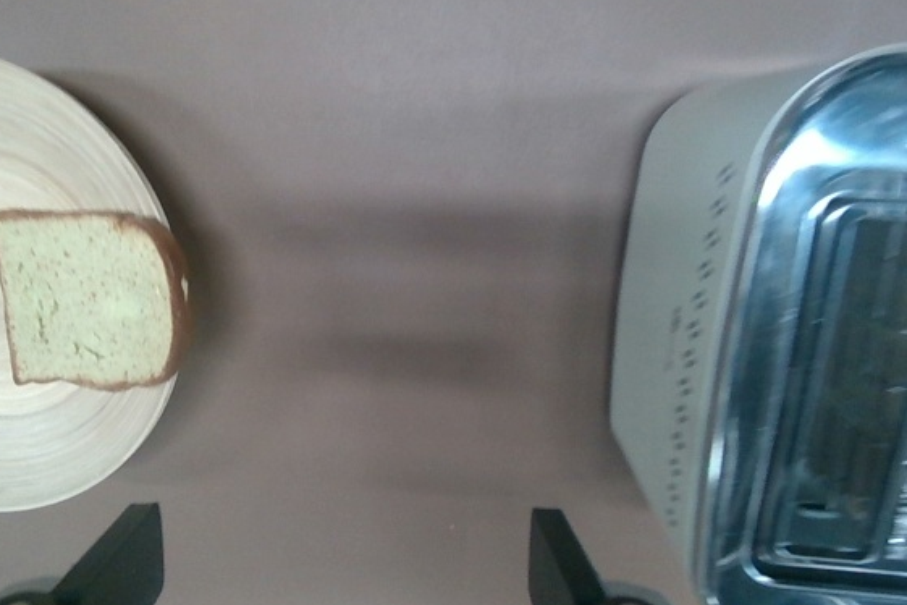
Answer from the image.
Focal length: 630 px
Which side of the bread is the toaster on in the image, left or right? Answer: right
In the camera frame, which vertical direction should the end effector take to move away from the toaster: up or down? Answer: down
Hey, if I nudge the gripper 10 cm forward, are the fingertips going to end up past the toaster? Yes or no? Answer: yes
